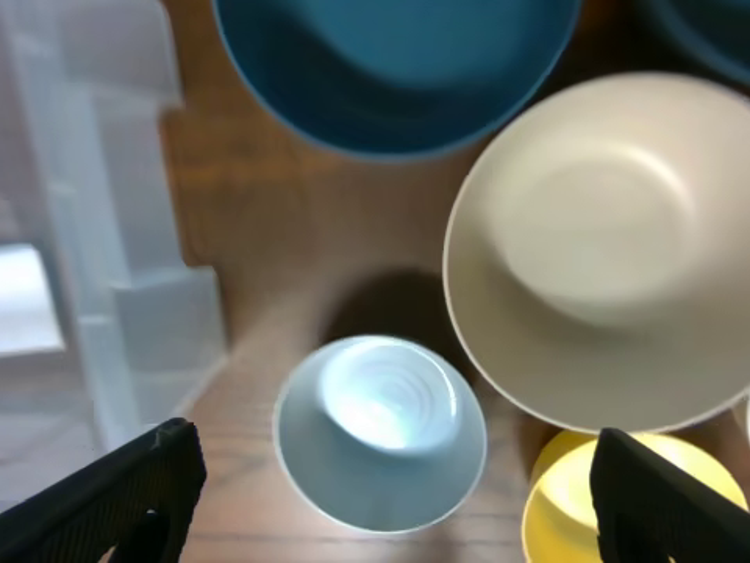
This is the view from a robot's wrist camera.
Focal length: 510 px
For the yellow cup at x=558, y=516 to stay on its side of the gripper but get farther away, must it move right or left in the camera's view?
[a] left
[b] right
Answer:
b
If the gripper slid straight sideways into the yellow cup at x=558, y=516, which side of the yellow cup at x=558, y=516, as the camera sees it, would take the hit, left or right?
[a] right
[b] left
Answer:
b
